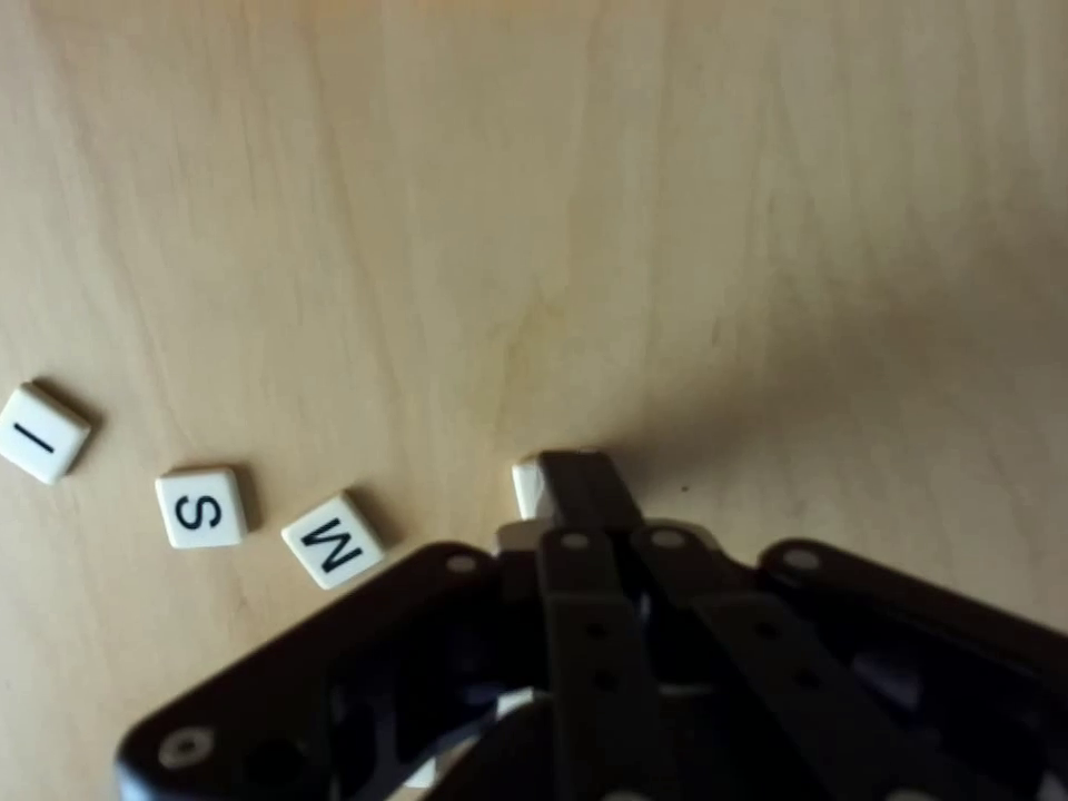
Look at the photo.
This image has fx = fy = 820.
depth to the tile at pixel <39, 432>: 18.7 centimeters
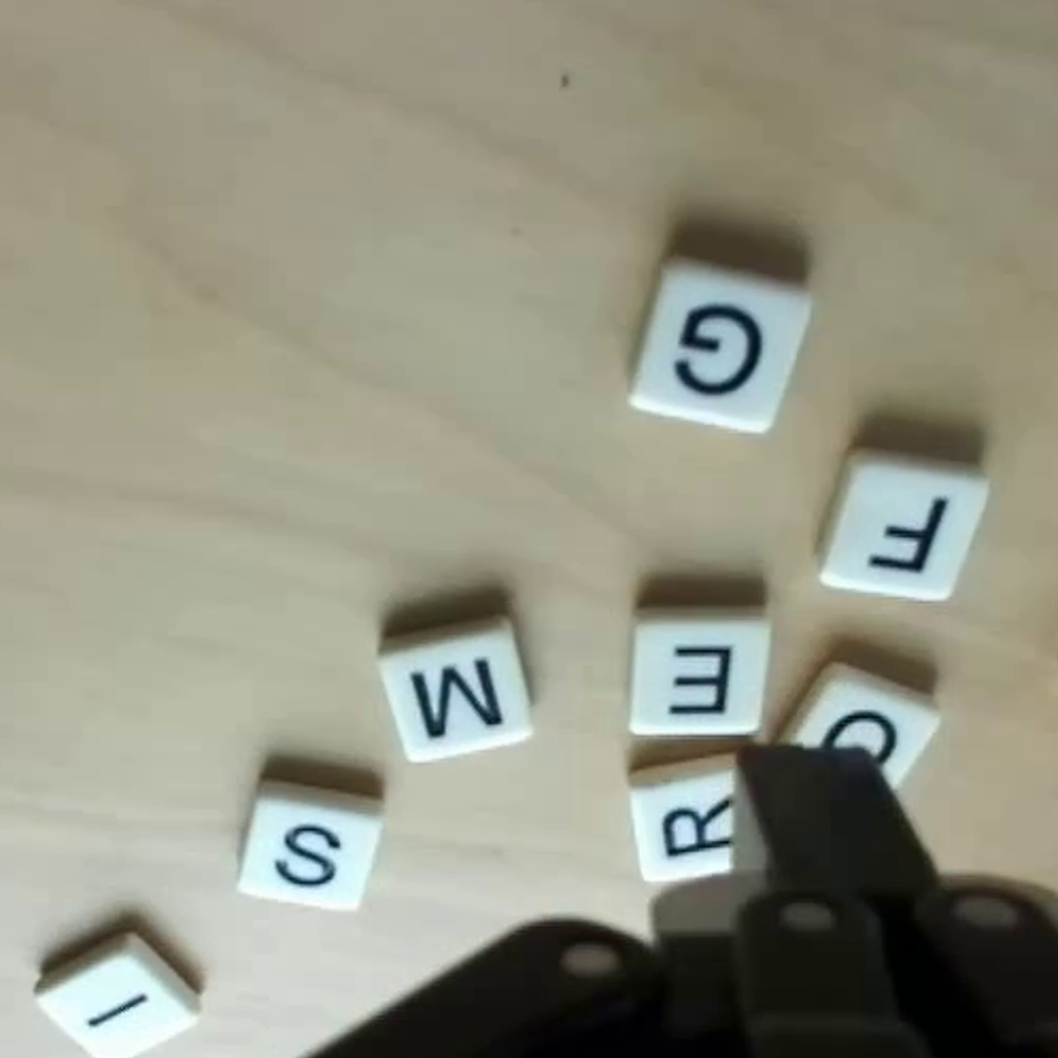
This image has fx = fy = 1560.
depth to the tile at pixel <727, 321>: 18.6 centimeters
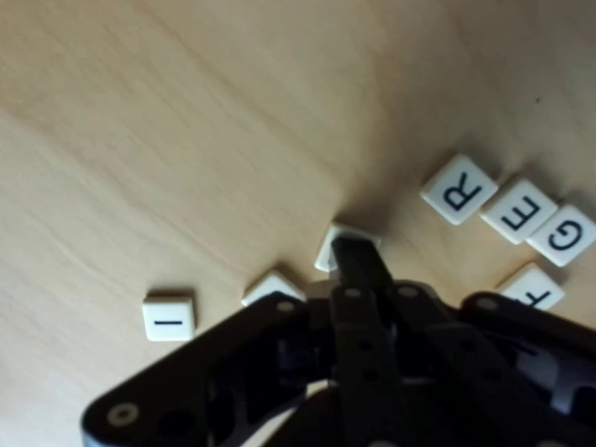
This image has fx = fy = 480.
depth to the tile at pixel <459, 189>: 16.1 centimeters
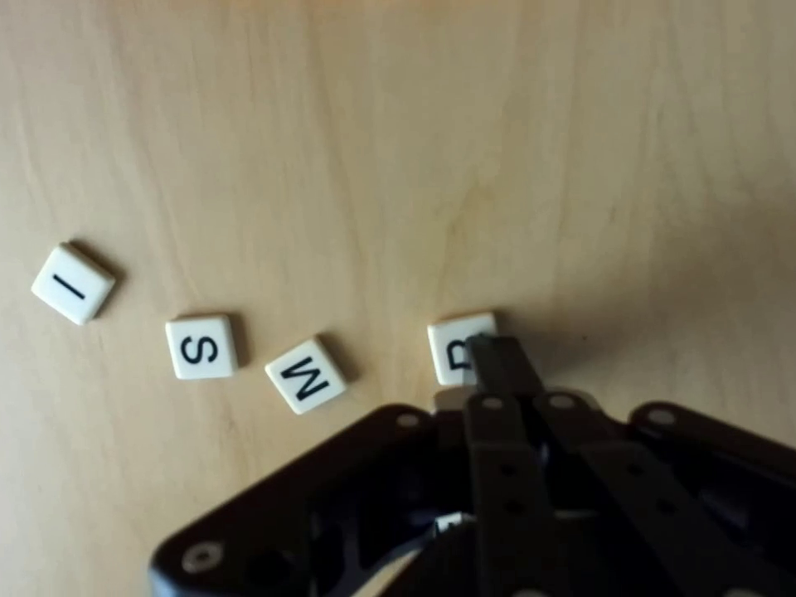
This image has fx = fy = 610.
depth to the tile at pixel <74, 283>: 17.5 centimeters
